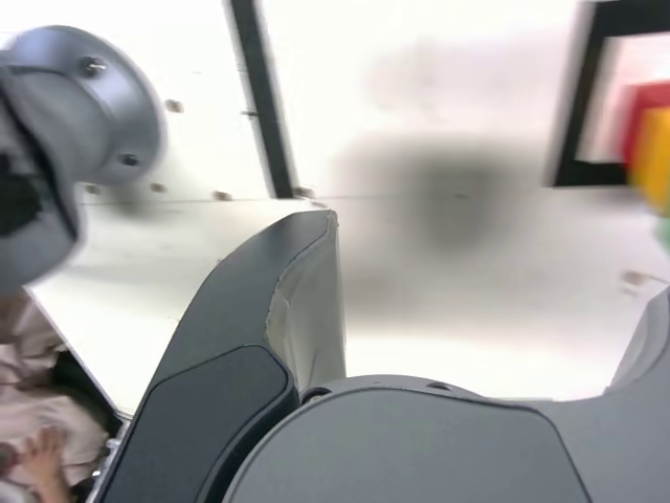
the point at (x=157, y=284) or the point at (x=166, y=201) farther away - the point at (x=157, y=284)
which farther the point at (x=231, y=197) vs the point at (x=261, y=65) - the point at (x=231, y=197)
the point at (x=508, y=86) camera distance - 23.4cm
